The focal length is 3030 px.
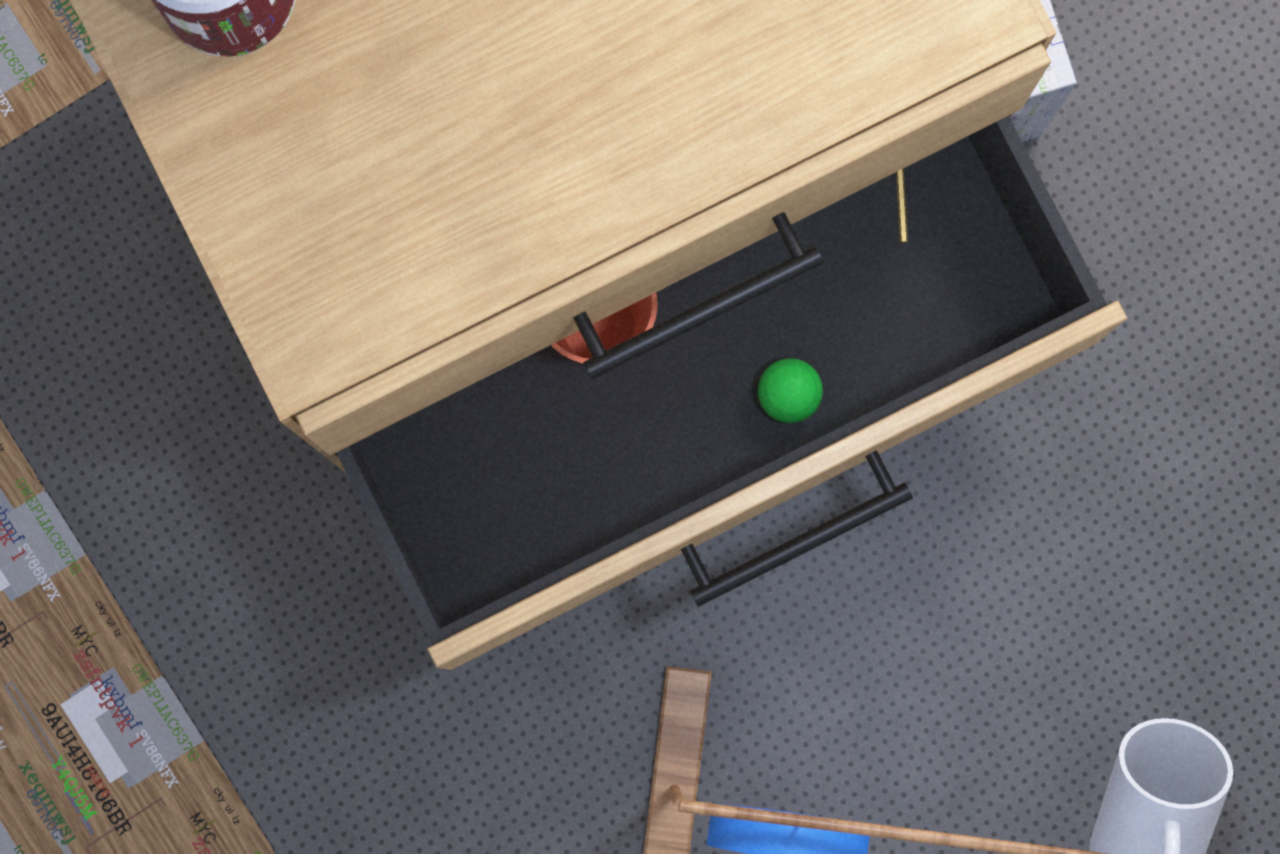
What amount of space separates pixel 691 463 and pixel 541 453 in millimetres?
93

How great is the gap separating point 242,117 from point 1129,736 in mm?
641

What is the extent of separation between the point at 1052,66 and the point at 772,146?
32.3 cm

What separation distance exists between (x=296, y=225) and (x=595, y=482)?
1.108 feet

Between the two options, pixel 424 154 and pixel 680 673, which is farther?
pixel 680 673

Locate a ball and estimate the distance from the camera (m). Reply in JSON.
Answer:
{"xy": [790, 390], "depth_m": 1.844}

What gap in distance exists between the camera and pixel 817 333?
1887mm

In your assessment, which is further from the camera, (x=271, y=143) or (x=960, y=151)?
(x=960, y=151)

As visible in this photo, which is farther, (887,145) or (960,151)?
(960,151)

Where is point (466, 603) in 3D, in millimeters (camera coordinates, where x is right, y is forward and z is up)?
(-107, 1872, -109)

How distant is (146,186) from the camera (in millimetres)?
2046

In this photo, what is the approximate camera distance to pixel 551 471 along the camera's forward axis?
1.879 meters

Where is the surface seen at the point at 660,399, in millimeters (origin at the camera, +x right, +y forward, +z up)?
(13, 1883, 17)

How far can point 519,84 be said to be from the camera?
1.621m

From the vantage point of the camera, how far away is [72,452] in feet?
6.658

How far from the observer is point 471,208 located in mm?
1615

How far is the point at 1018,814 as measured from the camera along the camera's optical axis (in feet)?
6.583

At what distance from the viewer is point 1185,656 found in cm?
201.6
